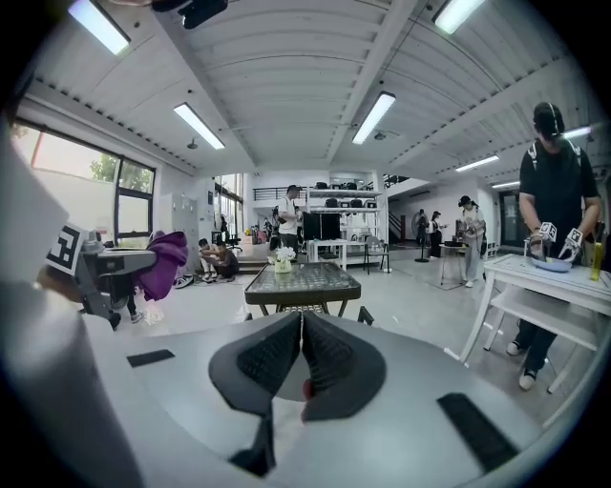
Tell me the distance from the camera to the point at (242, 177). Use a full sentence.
The depth at the point at (242, 177) is 425 cm.
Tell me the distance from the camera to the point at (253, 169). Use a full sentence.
The depth at the point at (253, 169) is 353 cm.
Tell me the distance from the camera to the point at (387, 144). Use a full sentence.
The depth at the point at (387, 144) is 269 cm.
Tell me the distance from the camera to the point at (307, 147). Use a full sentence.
The depth at the point at (307, 147) is 304 cm.
